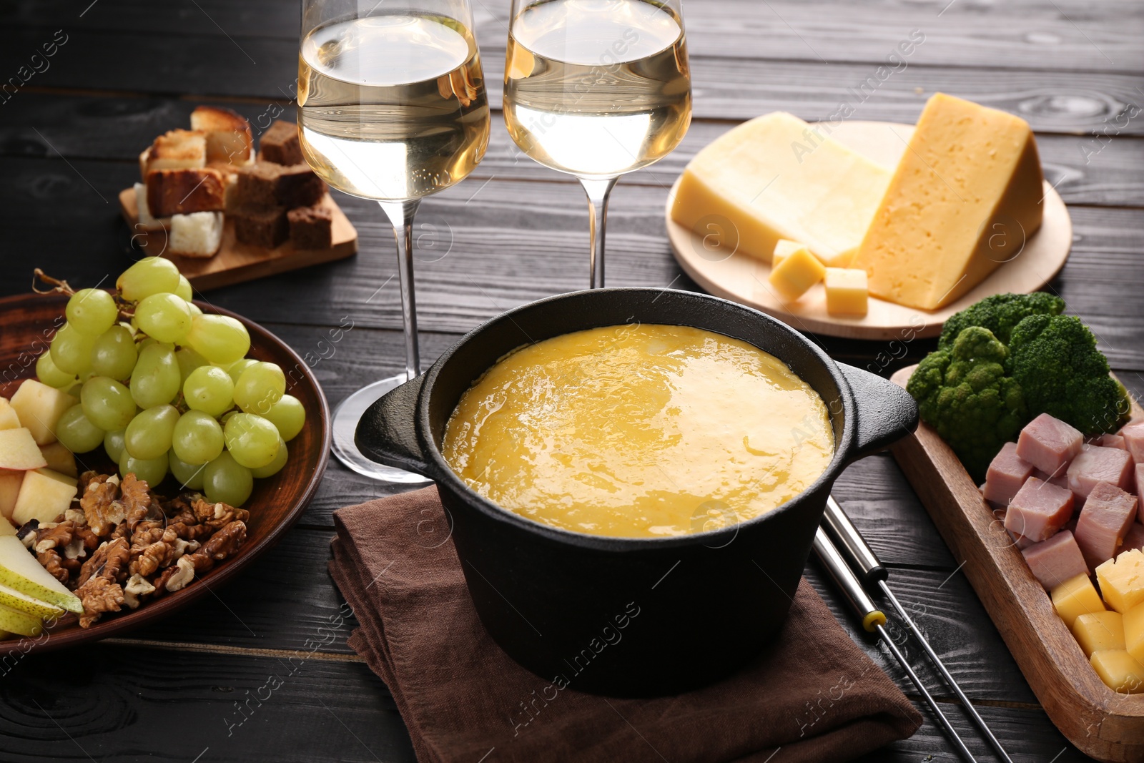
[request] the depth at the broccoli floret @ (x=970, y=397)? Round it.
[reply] about 75cm
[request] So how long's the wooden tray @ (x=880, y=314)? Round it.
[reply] about 21cm
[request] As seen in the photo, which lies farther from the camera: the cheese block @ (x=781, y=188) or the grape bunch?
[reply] the cheese block
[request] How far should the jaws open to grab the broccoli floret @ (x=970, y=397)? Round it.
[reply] about 5cm
